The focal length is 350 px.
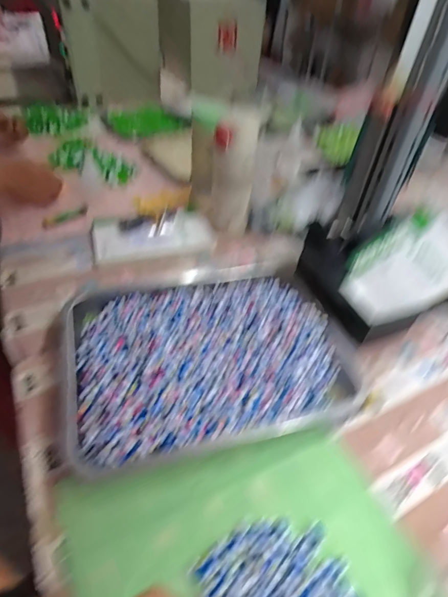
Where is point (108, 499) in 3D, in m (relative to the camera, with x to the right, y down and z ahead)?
(-0.114, 0.199, 0.350)

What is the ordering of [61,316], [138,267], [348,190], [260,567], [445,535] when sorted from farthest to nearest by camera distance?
[348,190] > [138,267] > [61,316] > [445,535] > [260,567]

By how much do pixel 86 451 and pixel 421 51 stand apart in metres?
0.638

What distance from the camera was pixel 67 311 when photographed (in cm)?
49.5

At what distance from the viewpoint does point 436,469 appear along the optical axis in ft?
1.324

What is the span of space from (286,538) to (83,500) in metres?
0.200

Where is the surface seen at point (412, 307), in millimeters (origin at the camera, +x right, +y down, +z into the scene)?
(270, 14, 506)

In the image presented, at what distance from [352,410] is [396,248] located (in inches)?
10.94

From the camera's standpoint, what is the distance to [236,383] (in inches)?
16.57

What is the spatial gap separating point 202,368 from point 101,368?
11.8cm

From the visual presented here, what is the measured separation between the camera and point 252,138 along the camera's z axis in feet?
1.762

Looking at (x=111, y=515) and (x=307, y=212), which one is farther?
(x=307, y=212)

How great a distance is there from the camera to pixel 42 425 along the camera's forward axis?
403 mm

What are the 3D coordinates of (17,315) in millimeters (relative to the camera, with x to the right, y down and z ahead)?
(-291, 24, 499)

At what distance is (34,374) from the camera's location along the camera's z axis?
449 millimetres

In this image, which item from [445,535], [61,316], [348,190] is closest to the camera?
[445,535]

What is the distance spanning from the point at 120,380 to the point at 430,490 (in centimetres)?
36.1

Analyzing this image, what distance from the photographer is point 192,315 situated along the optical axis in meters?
0.477

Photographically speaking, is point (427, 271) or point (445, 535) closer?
point (445, 535)

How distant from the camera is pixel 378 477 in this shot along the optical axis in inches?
15.52

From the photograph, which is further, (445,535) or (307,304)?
(307,304)

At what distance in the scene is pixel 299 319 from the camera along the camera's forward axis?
482 millimetres

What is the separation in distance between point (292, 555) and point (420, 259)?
1.401 feet
